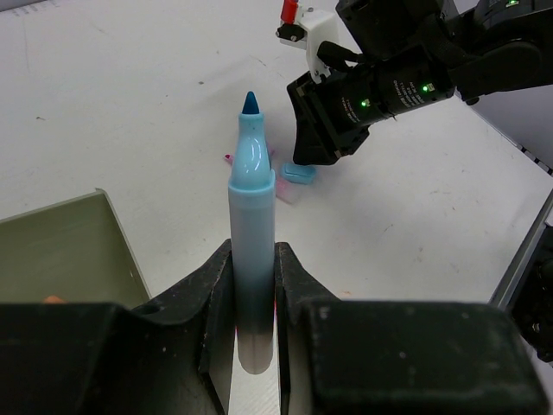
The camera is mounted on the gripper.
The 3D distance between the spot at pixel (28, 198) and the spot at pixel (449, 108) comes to 64.7 centimetres.
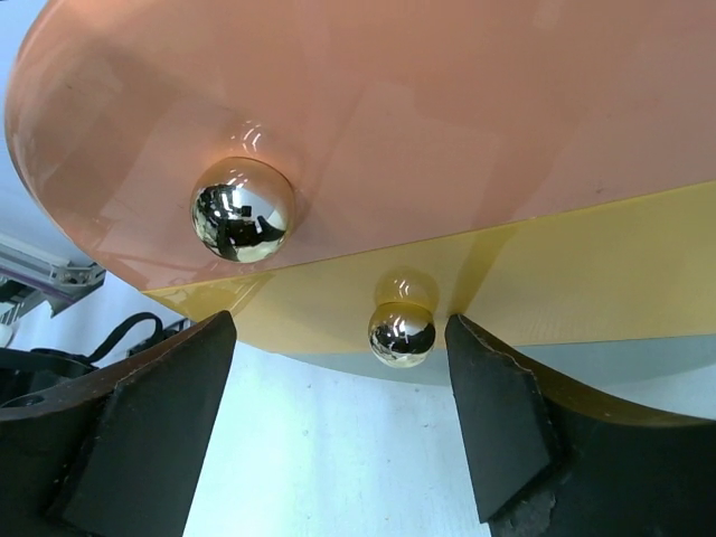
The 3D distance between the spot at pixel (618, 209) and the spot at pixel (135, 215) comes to 12.3 centimetres.
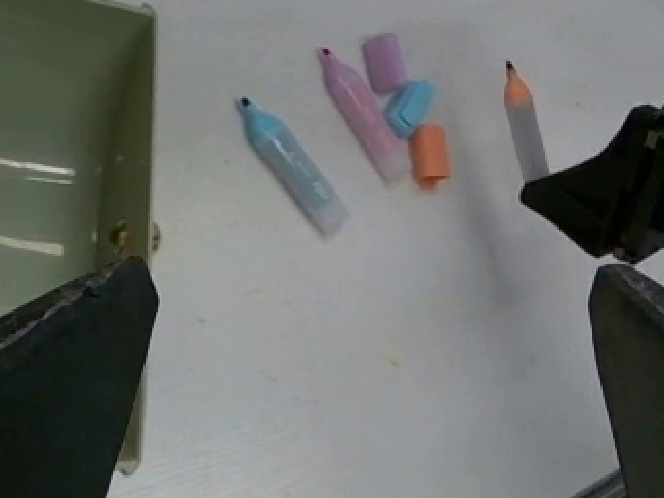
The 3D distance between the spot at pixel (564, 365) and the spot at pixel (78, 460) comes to 55.3 centimetres.
